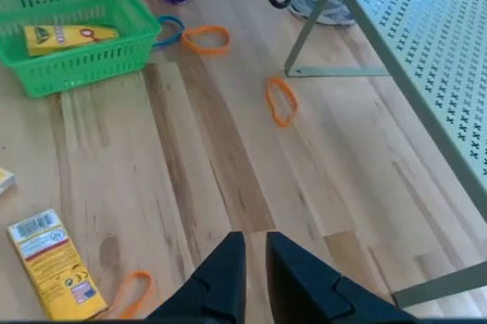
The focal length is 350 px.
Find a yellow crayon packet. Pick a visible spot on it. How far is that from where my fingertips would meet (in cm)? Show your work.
Where the fingertips would meet: at (261, 242), depth ≈ 10.9 cm
Yellow crayon packet: at (50, 38), depth ≈ 37.4 cm
Forward = object depth − fingertip depth = 37.4 − 10.9 = 26.5 cm
Right of the fingertips ≈ -20.0 cm
Down from the fingertips ≈ -17.3 cm
Total distance = √(forward² + right² + down²) = √(26.5² + (-20.0)² + (-17.3)²) = 37.4 cm
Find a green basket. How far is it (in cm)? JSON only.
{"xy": [9, 9], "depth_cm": 35.8}
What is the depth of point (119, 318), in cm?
27.1
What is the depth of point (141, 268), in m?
0.29
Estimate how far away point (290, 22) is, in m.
0.53
